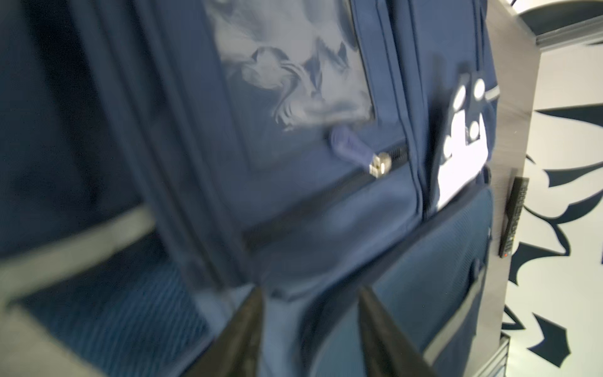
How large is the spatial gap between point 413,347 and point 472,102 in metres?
0.199

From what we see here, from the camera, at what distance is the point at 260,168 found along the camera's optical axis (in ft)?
0.313

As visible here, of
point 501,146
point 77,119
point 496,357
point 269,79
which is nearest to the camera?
point 77,119

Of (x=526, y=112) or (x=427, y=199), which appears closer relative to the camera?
(x=427, y=199)

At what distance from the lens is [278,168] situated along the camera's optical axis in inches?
3.94

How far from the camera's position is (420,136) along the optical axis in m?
0.155

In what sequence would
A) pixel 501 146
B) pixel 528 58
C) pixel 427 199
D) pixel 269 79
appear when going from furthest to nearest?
pixel 528 58 → pixel 501 146 → pixel 427 199 → pixel 269 79

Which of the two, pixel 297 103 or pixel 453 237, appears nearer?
pixel 297 103

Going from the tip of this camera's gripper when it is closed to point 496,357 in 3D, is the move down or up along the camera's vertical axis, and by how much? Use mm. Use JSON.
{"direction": "down", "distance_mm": 383}

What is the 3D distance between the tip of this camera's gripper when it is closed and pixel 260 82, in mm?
95

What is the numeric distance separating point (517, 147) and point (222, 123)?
67.5 centimetres

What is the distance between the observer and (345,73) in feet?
0.398

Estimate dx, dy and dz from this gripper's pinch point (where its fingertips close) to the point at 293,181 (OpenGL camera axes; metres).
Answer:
(-0.006, 0.051, -0.010)

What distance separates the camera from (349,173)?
122 mm

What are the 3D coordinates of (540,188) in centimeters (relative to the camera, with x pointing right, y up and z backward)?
(60.2, -1.7, -54.2)

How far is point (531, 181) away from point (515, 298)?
304mm

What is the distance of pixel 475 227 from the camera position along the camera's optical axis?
0.210 m

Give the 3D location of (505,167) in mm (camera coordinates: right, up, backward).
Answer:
(439, 29, -465)

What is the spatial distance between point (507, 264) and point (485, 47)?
56.8 cm

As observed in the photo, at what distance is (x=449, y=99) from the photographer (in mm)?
176

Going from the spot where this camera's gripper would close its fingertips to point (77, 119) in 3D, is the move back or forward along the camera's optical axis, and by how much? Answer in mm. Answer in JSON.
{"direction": "back", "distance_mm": 22}

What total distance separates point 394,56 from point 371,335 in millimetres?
146

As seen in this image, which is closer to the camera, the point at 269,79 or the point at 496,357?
the point at 269,79

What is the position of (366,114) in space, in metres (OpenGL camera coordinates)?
(0.037, 0.039, -0.131)

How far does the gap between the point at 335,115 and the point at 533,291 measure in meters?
0.786

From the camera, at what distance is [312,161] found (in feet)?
0.359

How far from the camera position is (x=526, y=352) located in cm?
56.8
